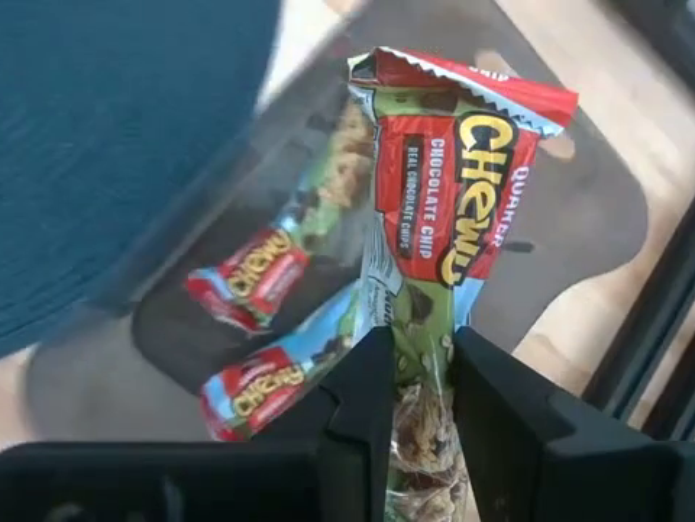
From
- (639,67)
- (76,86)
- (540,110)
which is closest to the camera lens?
(540,110)

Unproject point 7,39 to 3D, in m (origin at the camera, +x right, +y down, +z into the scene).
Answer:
(-0.137, -0.089, 0.198)

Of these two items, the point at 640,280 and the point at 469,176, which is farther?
the point at 640,280

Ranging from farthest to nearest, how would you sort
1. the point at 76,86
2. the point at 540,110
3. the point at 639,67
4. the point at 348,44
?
the point at 639,67
the point at 348,44
the point at 76,86
the point at 540,110

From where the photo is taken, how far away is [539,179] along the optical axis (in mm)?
262

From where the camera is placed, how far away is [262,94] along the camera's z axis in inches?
8.78

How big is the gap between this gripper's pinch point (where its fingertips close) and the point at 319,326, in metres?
0.110

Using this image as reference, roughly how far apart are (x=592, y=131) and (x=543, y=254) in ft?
0.257

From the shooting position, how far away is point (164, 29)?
0.211 m

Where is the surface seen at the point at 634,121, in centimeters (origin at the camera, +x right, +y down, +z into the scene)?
(17.4, -8.5, 27.4)

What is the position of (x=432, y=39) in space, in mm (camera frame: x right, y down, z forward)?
(44, -114, 240)

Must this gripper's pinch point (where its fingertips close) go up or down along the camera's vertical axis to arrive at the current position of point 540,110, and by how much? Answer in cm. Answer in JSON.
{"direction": "up", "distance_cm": 4.7}

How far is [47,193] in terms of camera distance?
0.672 feet

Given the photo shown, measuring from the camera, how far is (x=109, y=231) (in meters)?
0.211

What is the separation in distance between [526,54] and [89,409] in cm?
28.2

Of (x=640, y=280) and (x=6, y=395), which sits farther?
(x=640, y=280)

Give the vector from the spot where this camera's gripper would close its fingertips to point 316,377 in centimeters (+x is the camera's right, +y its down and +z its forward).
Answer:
(-3.0, 3.1, 9.8)

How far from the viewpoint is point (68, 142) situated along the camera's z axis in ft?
0.673

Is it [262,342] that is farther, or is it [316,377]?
[262,342]

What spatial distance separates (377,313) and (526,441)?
0.049 meters

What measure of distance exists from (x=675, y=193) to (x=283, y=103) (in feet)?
0.815

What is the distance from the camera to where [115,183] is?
0.211 meters

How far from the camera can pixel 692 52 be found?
26.1cm

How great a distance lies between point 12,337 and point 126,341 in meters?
0.044

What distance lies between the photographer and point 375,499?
0.072 meters

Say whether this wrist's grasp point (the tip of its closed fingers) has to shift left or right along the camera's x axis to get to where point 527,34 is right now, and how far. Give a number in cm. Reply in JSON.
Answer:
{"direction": "right", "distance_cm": 8.2}

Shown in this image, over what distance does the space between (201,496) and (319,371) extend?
17.3 cm
